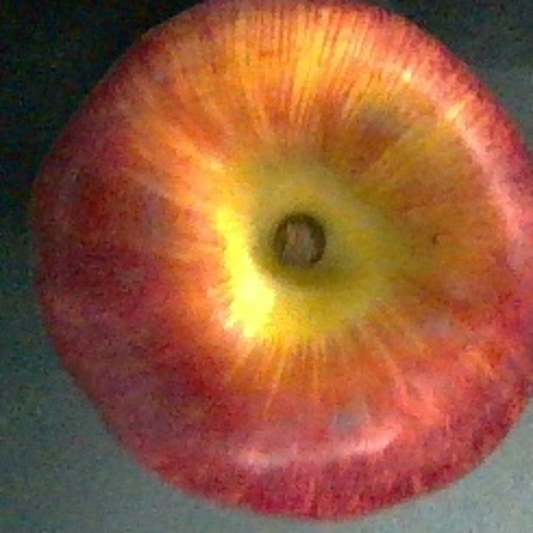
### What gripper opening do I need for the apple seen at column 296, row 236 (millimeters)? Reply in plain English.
A gripper closing on the apple seen at column 296, row 236 needs an opening of about 70 millimeters.

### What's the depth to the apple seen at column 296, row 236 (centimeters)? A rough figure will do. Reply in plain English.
The distance between the lens and the apple seen at column 296, row 236 is 11 centimeters.

